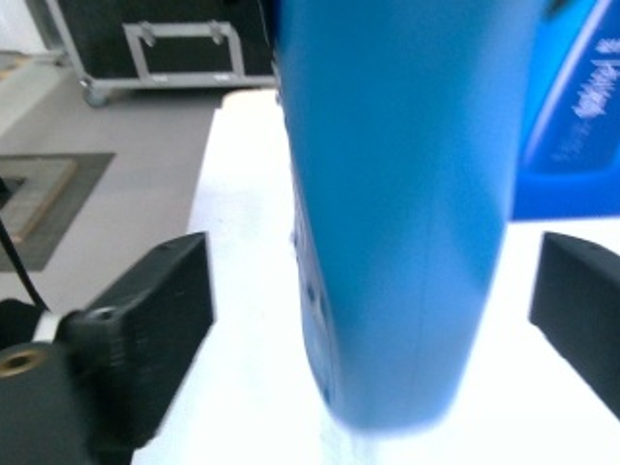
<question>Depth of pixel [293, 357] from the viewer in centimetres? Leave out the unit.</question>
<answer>23.0</answer>
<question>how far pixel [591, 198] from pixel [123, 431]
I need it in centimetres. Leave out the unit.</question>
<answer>32.7</answer>
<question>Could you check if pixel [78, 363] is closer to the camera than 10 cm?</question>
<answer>Yep</answer>
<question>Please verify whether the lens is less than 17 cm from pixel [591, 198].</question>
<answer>Nope</answer>
